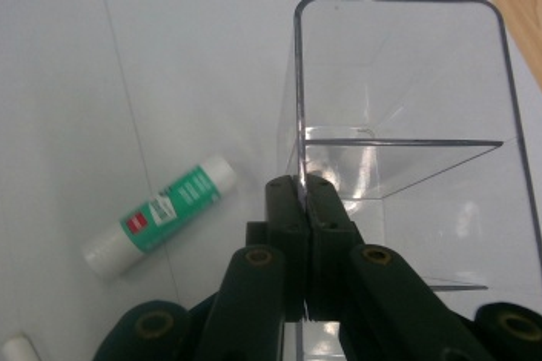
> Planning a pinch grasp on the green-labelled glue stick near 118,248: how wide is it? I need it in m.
0.023 m
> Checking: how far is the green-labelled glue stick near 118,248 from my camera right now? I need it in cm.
18.6 cm
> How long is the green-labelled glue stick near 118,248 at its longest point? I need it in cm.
9.5 cm
